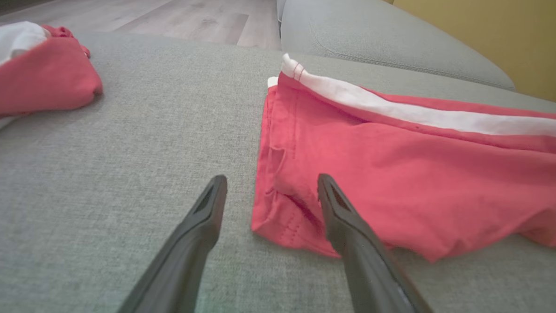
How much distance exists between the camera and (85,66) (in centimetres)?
16.5

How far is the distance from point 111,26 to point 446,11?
1752mm

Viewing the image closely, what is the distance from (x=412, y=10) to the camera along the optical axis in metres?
1.142

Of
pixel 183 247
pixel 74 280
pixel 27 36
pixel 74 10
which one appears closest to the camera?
pixel 183 247

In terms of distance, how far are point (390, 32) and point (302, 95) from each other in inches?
22.05

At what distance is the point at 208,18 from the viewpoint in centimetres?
175.1

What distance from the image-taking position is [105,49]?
24.9 centimetres

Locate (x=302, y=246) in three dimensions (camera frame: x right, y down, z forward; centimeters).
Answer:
(1.2, 4.4, 11.1)

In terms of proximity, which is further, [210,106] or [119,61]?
[119,61]

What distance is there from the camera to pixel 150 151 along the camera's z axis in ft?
0.460

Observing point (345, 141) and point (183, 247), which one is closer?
point (183, 247)

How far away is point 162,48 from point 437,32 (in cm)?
82.9

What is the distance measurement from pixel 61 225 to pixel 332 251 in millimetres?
131

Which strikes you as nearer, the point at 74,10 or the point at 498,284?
the point at 498,284

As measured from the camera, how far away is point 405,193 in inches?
5.14

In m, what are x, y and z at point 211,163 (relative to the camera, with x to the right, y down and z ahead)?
(-0.041, 0.004, 0.140)

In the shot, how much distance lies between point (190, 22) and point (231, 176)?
186.1cm

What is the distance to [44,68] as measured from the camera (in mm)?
137

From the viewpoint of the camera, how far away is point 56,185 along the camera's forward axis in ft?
0.378

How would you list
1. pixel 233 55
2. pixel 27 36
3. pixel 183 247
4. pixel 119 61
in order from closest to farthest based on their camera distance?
pixel 183 247, pixel 27 36, pixel 119 61, pixel 233 55

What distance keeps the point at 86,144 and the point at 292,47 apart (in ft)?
2.387

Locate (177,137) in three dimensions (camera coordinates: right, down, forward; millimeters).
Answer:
(-67, -12, 152)

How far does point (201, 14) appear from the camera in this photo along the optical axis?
1.822 metres
